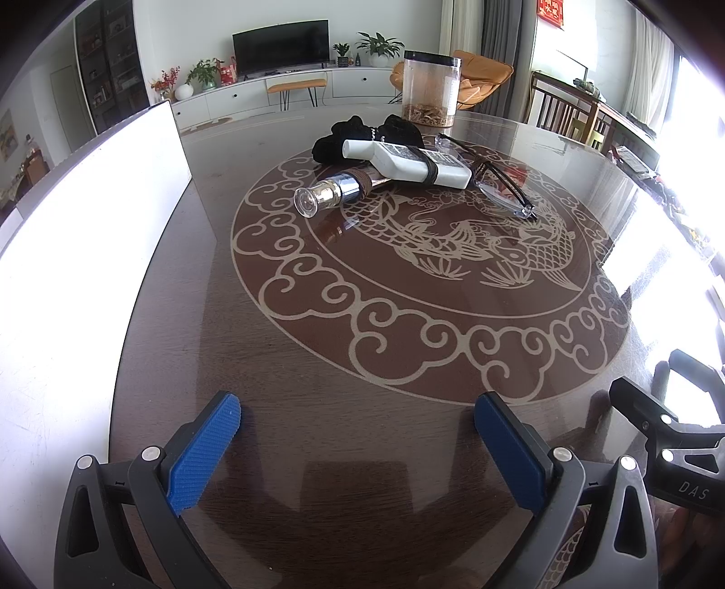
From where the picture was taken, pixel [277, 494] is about 9.4 cm away.
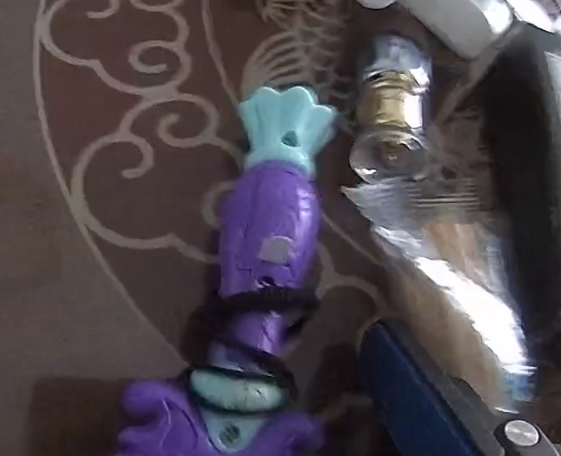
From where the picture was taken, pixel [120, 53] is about 14.9 cm away.
